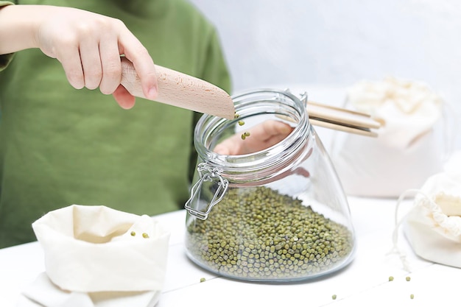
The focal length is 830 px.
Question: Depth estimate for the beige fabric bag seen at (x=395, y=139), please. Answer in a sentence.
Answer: From where the picture was taken, the beige fabric bag seen at (x=395, y=139) is about 1013 millimetres away.

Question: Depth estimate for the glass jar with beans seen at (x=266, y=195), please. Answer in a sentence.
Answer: From where the picture was taken, the glass jar with beans seen at (x=266, y=195) is about 800 millimetres away.

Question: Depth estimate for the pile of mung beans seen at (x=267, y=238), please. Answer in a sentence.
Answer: From where the picture was taken, the pile of mung beans seen at (x=267, y=238) is about 774 millimetres away.

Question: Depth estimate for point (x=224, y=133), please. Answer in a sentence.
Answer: From where the picture was taken, point (x=224, y=133) is about 899 millimetres away.

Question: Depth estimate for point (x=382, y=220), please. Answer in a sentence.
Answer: From where the picture was taken, point (x=382, y=220) is about 939 millimetres away.

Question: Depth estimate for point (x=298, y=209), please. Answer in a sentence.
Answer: From where the picture was taken, point (x=298, y=209) is about 802 millimetres away.

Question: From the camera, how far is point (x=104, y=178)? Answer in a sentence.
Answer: In this image, the depth of point (x=104, y=178) is roughly 1075 millimetres.

